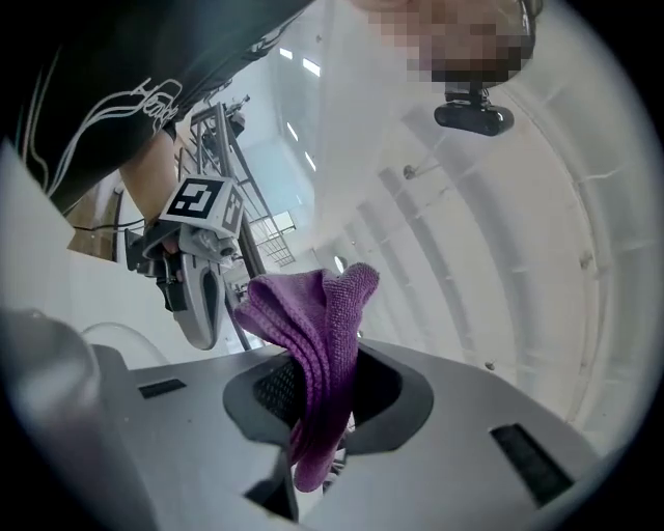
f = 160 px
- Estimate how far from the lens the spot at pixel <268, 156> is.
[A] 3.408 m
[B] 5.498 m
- [B] 5.498 m
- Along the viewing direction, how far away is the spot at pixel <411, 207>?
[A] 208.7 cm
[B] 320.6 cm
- [B] 320.6 cm
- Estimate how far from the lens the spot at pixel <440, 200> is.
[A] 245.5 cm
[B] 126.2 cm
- [A] 245.5 cm
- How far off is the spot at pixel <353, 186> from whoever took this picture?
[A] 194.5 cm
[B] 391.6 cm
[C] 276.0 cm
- [B] 391.6 cm
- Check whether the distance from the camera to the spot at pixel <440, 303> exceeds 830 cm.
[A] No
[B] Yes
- [A] No
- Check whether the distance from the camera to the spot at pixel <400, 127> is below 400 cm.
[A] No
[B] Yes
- [B] Yes
